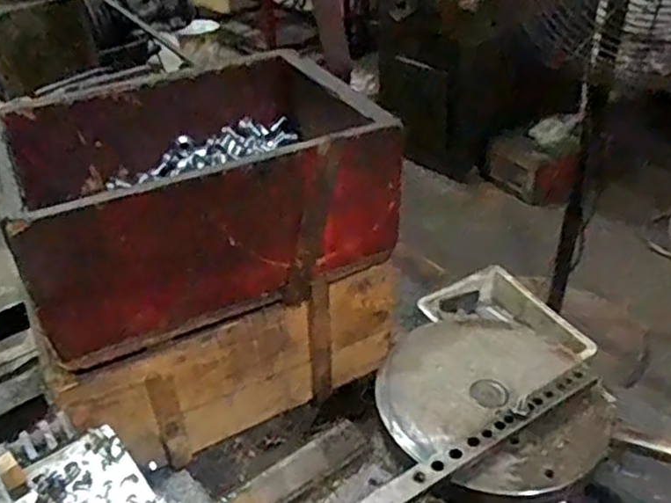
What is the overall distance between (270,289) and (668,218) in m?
1.99

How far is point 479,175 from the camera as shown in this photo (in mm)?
2638

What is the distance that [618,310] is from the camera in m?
1.93

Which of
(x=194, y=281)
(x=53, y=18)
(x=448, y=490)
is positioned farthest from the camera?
(x=53, y=18)

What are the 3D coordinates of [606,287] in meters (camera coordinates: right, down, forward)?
(0.776, 0.102, 1.974)

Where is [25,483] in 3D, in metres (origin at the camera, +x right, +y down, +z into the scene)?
(-0.210, 0.157, 0.444)

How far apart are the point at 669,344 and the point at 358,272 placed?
4.959 feet

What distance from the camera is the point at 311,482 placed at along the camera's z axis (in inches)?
21.84

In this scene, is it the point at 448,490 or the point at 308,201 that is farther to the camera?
the point at 308,201

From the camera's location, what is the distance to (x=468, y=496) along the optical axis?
1.702ft

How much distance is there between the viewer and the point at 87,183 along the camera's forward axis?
735 mm

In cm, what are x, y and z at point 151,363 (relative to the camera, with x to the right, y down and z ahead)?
(-16.9, 10.3, 60.9)

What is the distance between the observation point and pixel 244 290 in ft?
2.05

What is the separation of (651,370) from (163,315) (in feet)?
5.35

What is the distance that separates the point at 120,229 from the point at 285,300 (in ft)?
0.62

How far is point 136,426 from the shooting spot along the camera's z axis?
2.125ft

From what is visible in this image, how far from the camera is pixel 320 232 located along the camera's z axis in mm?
639

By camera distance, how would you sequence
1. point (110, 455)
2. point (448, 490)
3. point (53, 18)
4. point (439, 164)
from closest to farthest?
point (110, 455)
point (448, 490)
point (53, 18)
point (439, 164)

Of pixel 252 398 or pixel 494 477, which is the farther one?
pixel 252 398

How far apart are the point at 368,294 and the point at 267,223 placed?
0.529 feet

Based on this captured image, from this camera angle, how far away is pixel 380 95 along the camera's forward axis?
258.3cm

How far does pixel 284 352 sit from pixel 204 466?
153mm

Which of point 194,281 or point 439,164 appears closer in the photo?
point 194,281
